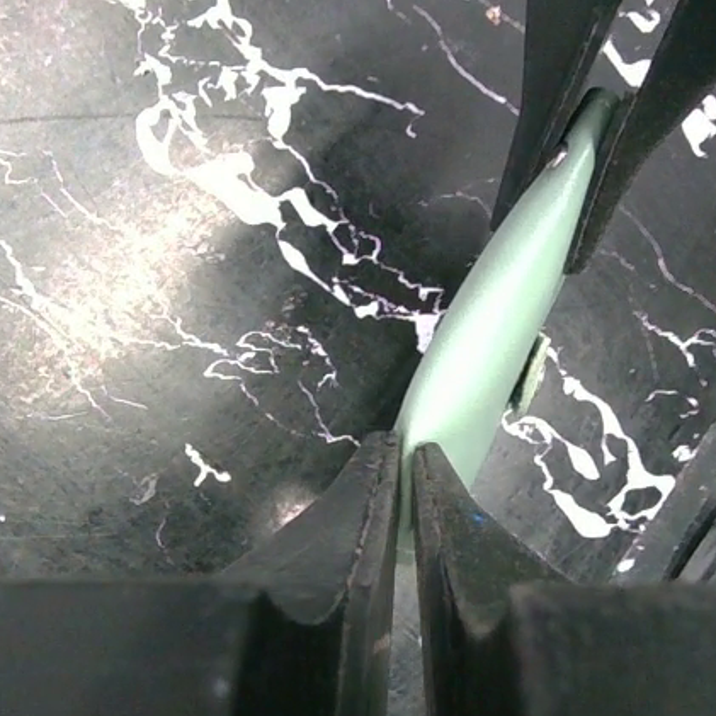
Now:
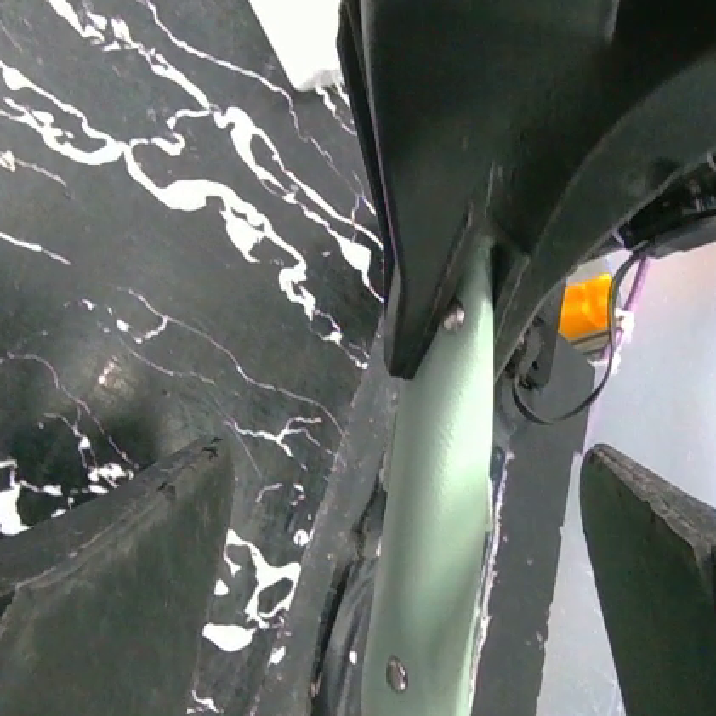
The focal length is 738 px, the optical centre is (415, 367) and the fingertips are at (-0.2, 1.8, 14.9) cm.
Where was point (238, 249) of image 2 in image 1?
[688, 140]
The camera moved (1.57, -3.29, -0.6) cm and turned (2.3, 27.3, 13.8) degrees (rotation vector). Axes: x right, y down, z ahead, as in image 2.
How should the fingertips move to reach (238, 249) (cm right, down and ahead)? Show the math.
Same point in image 1: (688, 140)
Lens distortion: small
Corrected for the turn = (688, 140) rotated by (-2.3, -27.3, -13.8) degrees = (272, 167)
Shift in y = 167 - 249 = -82 px
Pixels from centre = 167 - 367 = -200 px
Depth = (focal length * move down - pixels from centre * move ahead) / shift = (738 * (-3.29) - (-200) * (-0.6)) / (-82) = (-2428.02 - 120) / (-82) = -2548.02 / (-82) = 31.1 cm
Right of the camera = (x - centre x) * depth / focal length = (238 - 415) * 31.1 / 738 = -7.5 cm
Down from the camera = (y - centre y) * depth / focal length = (249 - 367) * 31.1 / 738 = -5.0 cm
From the fingertips = (right, down, depth) - fingertips = (-7.5, -5.0, 31.1) - (-0.2, 1.8, 14.9) = (-7.3, -6.8, 16.2) cm
If I closed now, would that point be between the fingertips? no
